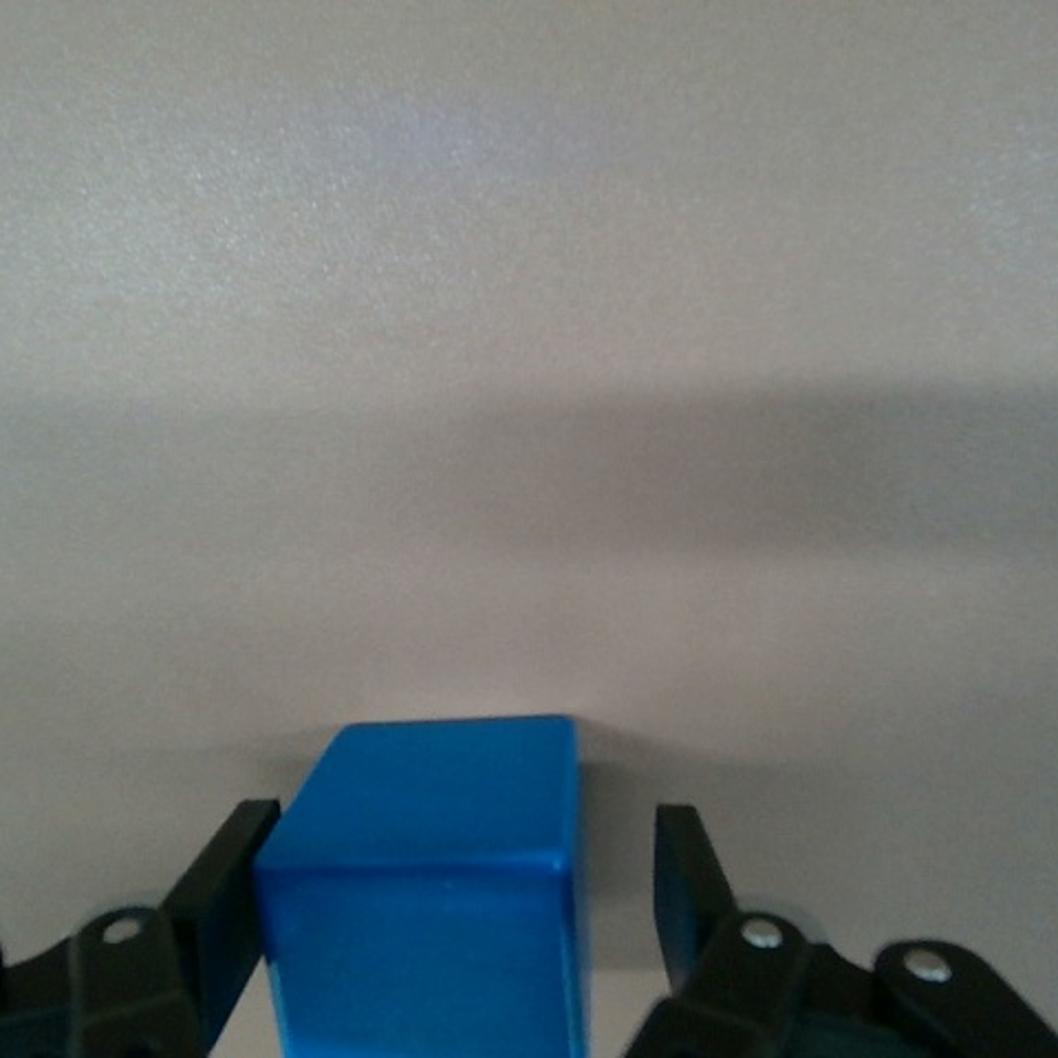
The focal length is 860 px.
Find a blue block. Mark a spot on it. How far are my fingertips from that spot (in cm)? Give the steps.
Where the fingertips would meet: pixel (476, 843), depth ≈ 16.4 cm
Blue block: pixel (422, 887), depth ≈ 12.6 cm
Forward = object depth − fingertip depth = 12.6 − 16.4 = -3.8 cm
Right of the fingertips ≈ -0.6 cm
Down from the fingertips ≈ -0.7 cm
Straight-line distance = √(forward² + right² + down²) = √((-3.8)² + (-0.6)² + (-0.7)²) = 3.9 cm
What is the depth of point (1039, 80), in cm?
13.9
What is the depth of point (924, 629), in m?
0.161
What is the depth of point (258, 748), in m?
0.175
